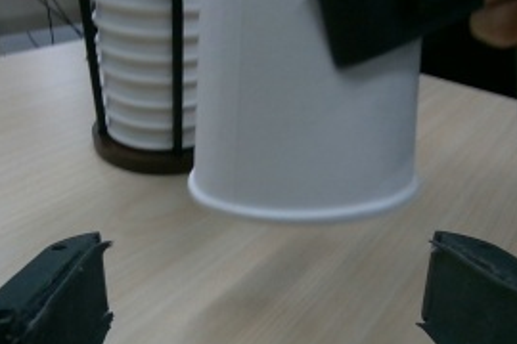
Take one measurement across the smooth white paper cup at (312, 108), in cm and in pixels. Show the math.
Real span ≈ 7.0 cm
Opposite edges: (197, 106), (415, 110)
Apparent span = √((415 − 197)² + (110 − 106)²) = 218 px
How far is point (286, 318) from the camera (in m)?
0.199
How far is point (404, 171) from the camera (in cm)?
13.6
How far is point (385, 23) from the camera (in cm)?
10.3
